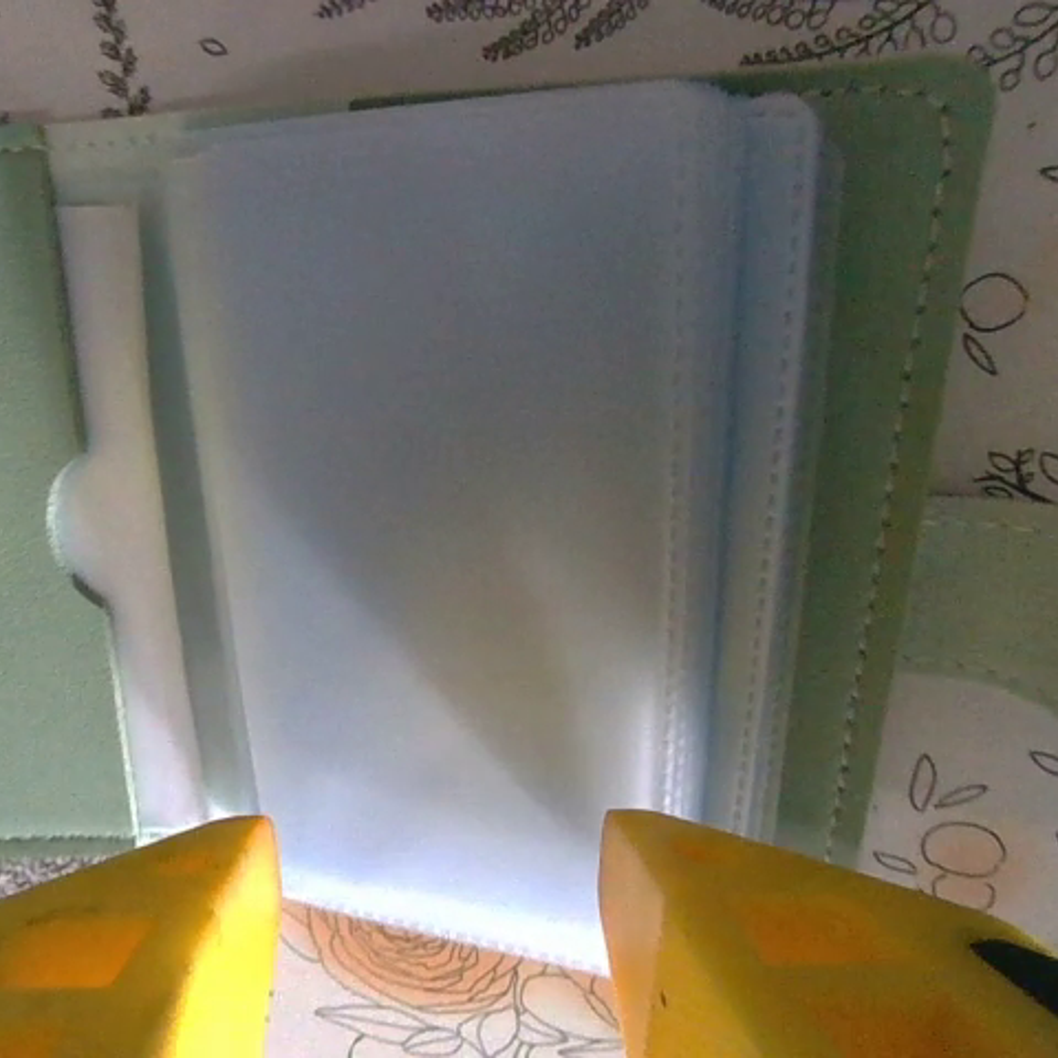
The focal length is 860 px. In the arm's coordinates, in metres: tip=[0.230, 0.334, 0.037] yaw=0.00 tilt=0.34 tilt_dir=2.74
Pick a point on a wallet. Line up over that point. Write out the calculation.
Wallet: at (419, 479)
Where the gripper would land: (478, 775)
Gap right in the picture ≈ -0.007 m
Gap up in the picture ≈ 0.038 m
Picture right, in the arm's axes = (cos(yaw), sin(yaw)) = (cos(0.00), sin(0.00)) = (1.000, 0.000)
Picture up, in the arm's axes = (-sin(yaw), cos(yaw)) = (0.000, 1.000)
Move = gap right × picture right + gap up × picture up = -0.007 × (1.000, 0.000) + 0.038 × (0.000, 1.000) = (-0.007, 0.038) m
New position = tip + move = (0.230, 0.334) + (-0.007, 0.038) = (0.223, 0.372) m
Distance to move = √((-0.007)² + 0.038²) = 0.039 m
Lined up before moving (within 0.02 m)? 0.039 ≥ 0.02, so no
